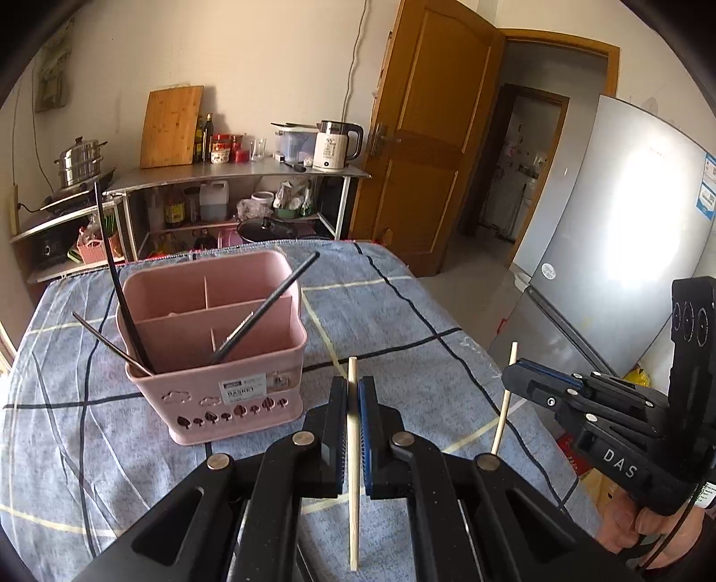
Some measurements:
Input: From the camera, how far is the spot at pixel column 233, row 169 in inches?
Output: 40.5 in or so.
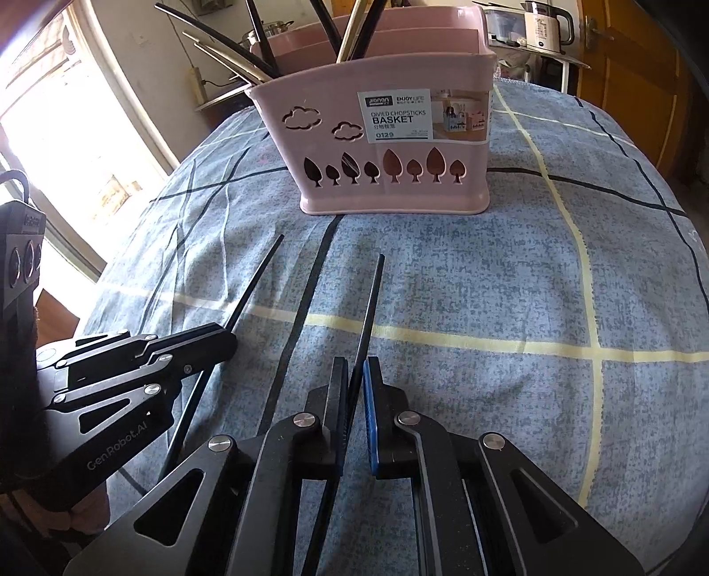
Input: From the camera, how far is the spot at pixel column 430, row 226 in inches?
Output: 6.6 in or so.
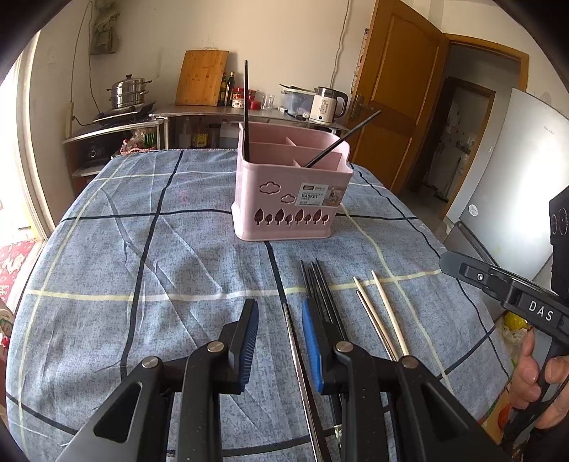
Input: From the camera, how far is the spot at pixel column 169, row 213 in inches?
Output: 12.0 in or so.
